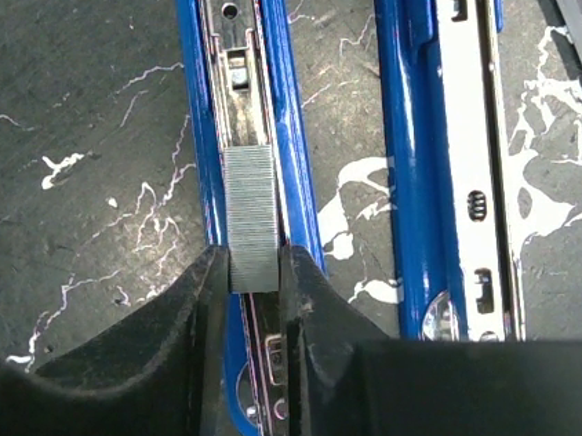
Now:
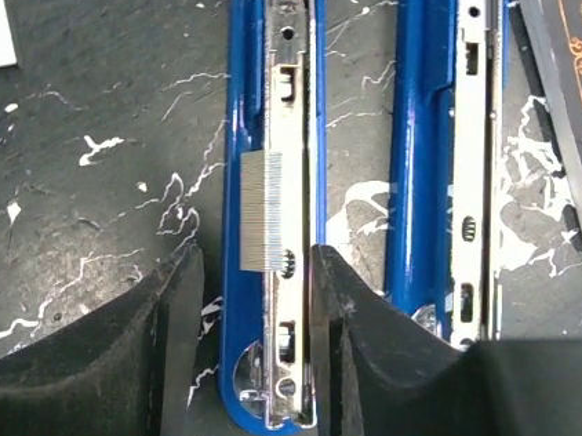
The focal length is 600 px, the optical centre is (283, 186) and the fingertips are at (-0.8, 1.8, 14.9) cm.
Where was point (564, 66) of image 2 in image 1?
out of view
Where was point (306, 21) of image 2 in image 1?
out of view
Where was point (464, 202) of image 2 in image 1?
[467, 174]
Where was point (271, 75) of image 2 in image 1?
[218, 63]
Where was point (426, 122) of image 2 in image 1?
[417, 83]
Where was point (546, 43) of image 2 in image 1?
out of view
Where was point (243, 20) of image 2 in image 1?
[185, 0]
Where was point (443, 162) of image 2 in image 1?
[438, 130]
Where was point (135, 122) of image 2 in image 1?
[93, 133]
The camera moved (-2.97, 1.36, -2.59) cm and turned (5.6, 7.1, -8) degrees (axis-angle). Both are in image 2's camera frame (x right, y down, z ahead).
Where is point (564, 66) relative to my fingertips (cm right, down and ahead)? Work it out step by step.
Match in image 1: out of view, so can't triangulate
Estimated depth ≈ 21.5 cm
Right of the camera = (x − centre x) × depth ÷ focal length = (564 − 283) × 21.5 ÷ 600 = 10.1 cm
Down from the camera = (y − centre y) × depth ÷ focal length = (66 − 186) × 21.5 ÷ 600 = -4.3 cm
From the fingertips = (right, down, depth) − fingertips = (10.1, -4.3, 21.5) − (-0.8, 1.8, 14.9) = (10.9, -6.1, 6.6) cm
Between the fingers? no
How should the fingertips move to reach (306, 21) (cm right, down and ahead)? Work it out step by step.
Match in image 1: out of view, so can't triangulate
Estimated depth ≈ 18.7 cm
Right of the camera = (x − centre x) × depth ÷ focal length = (306 − 283) × 18.7 ÷ 600 = 0.7 cm
Down from the camera = (y − centre y) × depth ÷ focal length = (21 − 186) × 18.7 ÷ 600 = -5.1 cm
From the fingertips = (right, down, depth) − fingertips = (0.7, -5.1, 18.7) − (-0.8, 1.8, 14.9) = (1.5, -6.9, 3.8) cm
Between the fingers? no
